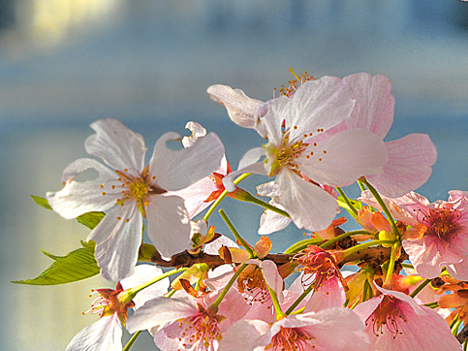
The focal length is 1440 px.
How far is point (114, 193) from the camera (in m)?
0.294
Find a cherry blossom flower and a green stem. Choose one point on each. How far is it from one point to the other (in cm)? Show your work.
Cherry blossom flower: at (134, 193), depth ~ 29.3 cm
Green stem: at (323, 242), depth ~ 31.6 cm
Gap across the image ~ 4.0 cm
Depth gap = 31.6 - 29.3 = 2.3 cm
Total distance = sqrt(gap across the image**2 + depth gap**2) = sqrt(4.0**2 + 2.3**2) = 4.6 cm
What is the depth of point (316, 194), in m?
0.292
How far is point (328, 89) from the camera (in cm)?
29.4
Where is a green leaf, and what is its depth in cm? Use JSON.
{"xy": [67, 268], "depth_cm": 30.1}
